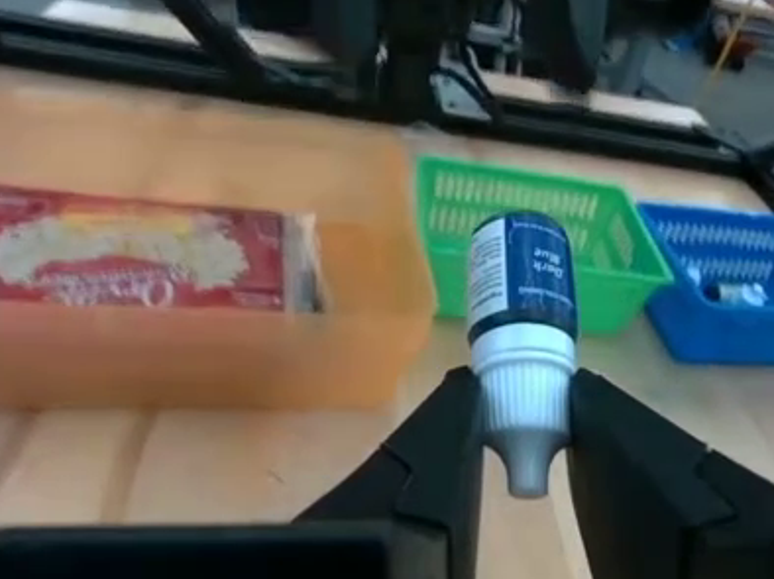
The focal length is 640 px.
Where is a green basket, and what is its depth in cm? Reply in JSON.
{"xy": [466, 191], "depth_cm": 44.2}
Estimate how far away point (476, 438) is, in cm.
8.0
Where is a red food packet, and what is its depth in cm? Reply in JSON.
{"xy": [12, 242], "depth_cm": 29.6}
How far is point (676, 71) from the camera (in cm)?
346.6
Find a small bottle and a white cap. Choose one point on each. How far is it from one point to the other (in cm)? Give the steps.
Small bottle: at (523, 305), depth ≈ 10.5 cm
White cap: at (523, 352), depth ≈ 10.0 cm
Difference across the image ≈ 0.7 cm
Depth difference = 10.5 - 10.0 = 0.5 cm
Straight-line distance = √(difference across the image² + depth difference²) = √(0.7² + 0.5²) = 0.9 cm
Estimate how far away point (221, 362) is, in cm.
27.8
